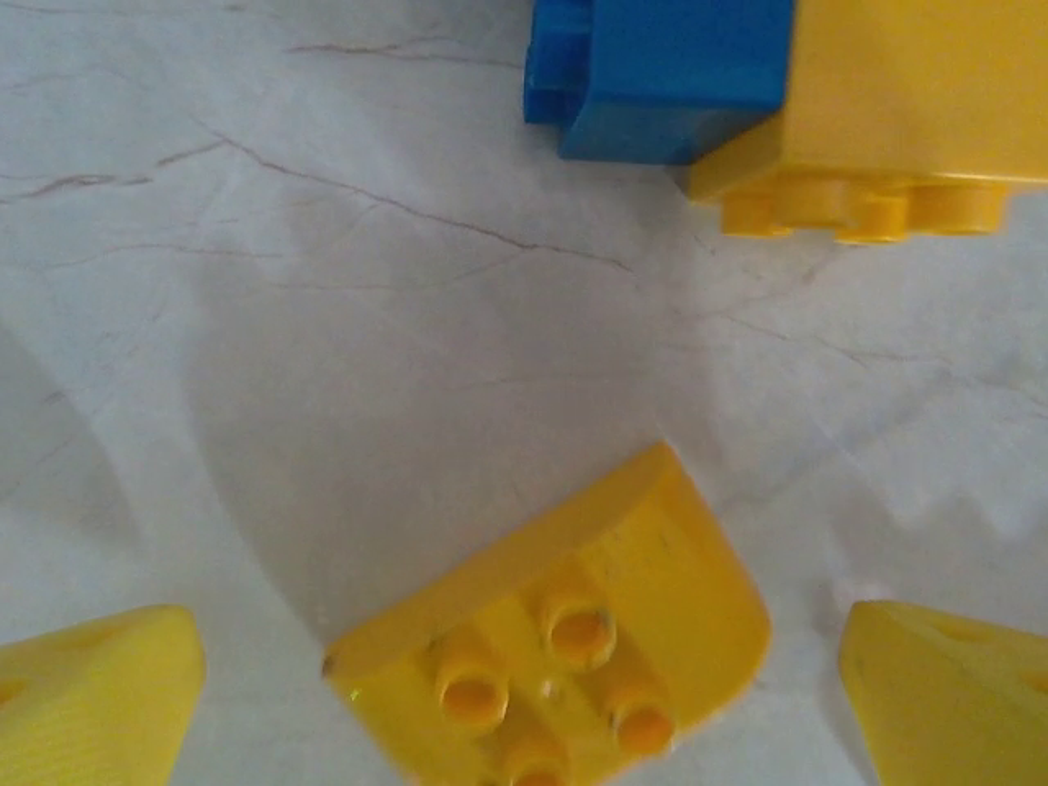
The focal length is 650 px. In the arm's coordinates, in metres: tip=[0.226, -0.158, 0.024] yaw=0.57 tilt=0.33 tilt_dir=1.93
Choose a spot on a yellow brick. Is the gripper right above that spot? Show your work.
Yellow brick: pixel (554, 664)
Spot straight below the gripper: (520, 638)
Gap right in the image ≈ 0.003 m
Gap up in the image ≈ 0.001 m
Image right, in the arm's axes = (cos(yaw), sin(yaw)) = (cos(0.57), sin(0.57)) = (0.842, 0.540)
Image up, in the arm's axes = (-sin(yaw), cos(yaw)) = (-0.540, 0.842)
Move = gap right × image right + gap up × image up = 0.003 × (0.842, 0.540) + 0.001 × (-0.540, 0.842) = (0.002, 0.002) m
New position = tip + move = (0.226, -0.158) + (0.002, 0.002) = (0.228, -0.156) m
Length of the move = √(0.002² + 0.002²) = 0.003 m
Lined up (within 0.02 m)? 0.003 < 0.02, so yes
